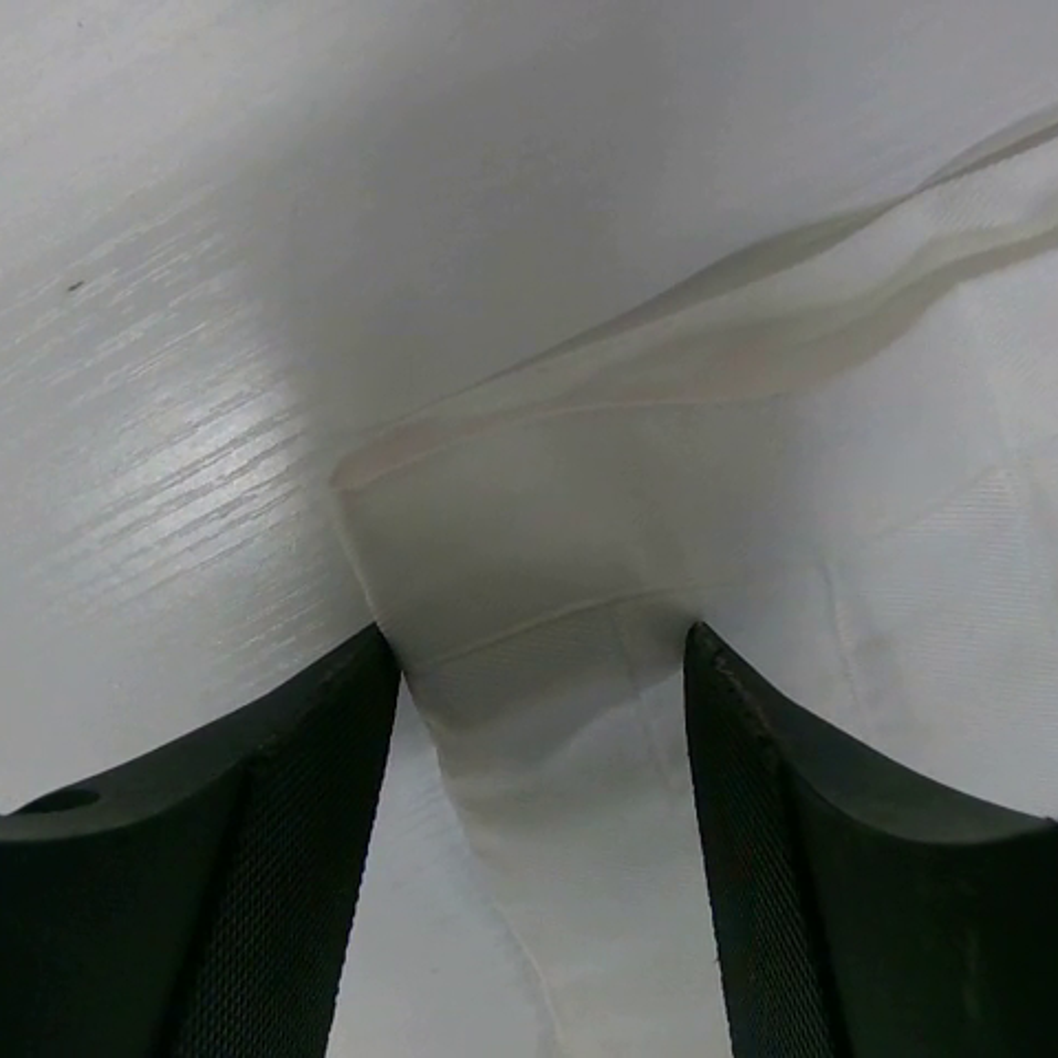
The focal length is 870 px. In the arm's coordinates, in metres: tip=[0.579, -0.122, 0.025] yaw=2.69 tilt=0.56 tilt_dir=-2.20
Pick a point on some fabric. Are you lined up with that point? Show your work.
Fabric: pixel (951, 463)
Spot straight below the gripper: (535, 630)
Error right in the picture ≈ 0.073 m
Error up in the picture ≈ 0.028 m
Picture right, in the arm's axes = (cos(yaw), sin(yaw)) = (cos(2.69), sin(2.69)) = (-0.900, 0.436)
Picture up, in the arm's axes = (-sin(yaw), cos(yaw)) = (-0.436, -0.900)
Move = error right × picture right + error up × picture up = 0.073 × (-0.900, 0.436) + 0.028 × (-0.436, -0.900) = (-0.078, 0.007) m
New position = tip + move = (0.579, -0.122) + (-0.078, 0.007) = (0.501, -0.115) m
Length of the move = √((-0.078)² + 0.007²) = 0.078 m
Lined up (within 0.02 m)? 0.078 ≥ 0.02, so no
